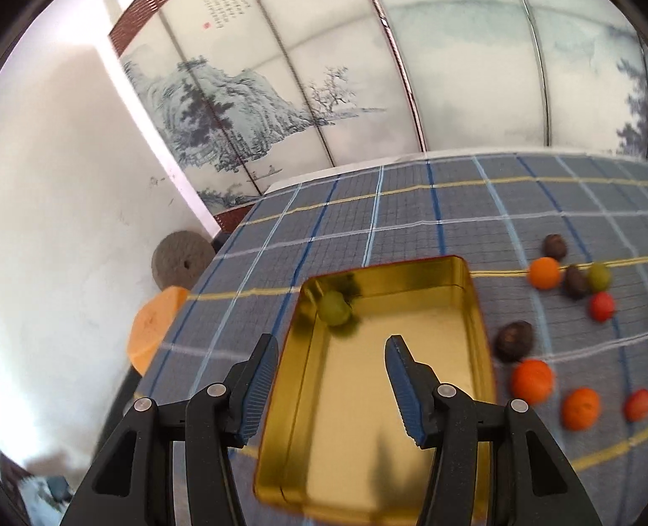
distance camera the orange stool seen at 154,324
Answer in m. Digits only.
0.775
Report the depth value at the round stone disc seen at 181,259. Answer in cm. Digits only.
147.7
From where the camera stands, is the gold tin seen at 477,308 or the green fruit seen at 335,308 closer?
gold tin
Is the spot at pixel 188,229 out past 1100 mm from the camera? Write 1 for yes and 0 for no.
1
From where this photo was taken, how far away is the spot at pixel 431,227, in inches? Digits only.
14.0
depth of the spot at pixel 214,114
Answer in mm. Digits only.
1130
